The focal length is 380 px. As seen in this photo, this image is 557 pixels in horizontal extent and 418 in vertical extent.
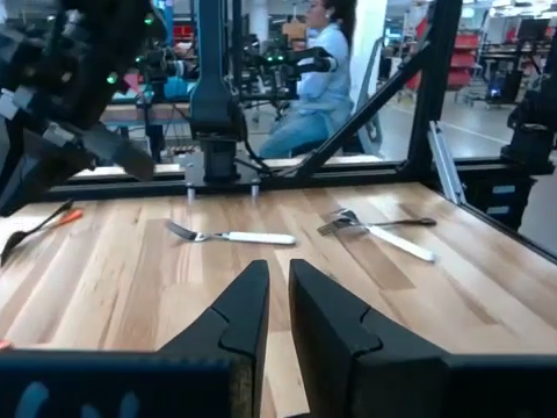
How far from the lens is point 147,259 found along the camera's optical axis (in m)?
0.438

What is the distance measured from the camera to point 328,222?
0.548 meters

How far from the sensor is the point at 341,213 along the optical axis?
0.568 meters

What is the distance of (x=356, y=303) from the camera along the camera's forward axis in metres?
0.077

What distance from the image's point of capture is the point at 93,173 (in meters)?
0.679

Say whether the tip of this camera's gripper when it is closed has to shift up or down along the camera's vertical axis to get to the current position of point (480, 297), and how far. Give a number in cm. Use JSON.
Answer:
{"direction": "down", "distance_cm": 7.0}

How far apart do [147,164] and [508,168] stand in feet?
2.308

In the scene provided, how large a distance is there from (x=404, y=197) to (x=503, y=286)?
0.820 feet

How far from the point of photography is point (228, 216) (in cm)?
55.6

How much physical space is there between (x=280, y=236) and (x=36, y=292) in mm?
287

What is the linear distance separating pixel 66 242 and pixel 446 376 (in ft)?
1.708

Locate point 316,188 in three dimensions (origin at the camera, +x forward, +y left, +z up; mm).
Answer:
(673, -65, 36)

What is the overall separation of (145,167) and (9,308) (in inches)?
8.44

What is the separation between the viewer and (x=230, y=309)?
0.235 feet

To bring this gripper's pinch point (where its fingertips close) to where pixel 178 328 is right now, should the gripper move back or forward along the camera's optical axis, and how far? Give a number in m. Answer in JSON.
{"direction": "forward", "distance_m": 0.225}

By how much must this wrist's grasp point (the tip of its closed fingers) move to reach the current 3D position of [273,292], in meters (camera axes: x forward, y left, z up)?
(0.280, 0.007, -0.066)

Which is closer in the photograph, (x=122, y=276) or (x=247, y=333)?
(x=247, y=333)

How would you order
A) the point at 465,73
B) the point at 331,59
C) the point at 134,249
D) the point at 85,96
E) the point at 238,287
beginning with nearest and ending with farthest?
the point at 238,287, the point at 85,96, the point at 134,249, the point at 331,59, the point at 465,73

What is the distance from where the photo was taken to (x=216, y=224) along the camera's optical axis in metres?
0.530

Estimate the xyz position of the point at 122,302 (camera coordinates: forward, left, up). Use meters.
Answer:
(0.362, 0.156, -0.093)

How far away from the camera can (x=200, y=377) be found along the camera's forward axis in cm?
3.4

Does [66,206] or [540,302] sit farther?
[66,206]

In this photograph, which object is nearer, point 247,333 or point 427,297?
point 247,333

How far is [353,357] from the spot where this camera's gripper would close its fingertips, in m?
0.051

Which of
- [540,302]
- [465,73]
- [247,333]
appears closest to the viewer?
[247,333]

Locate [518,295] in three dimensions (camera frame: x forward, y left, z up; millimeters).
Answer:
(401, -244, -88)

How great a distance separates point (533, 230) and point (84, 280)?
2.850m
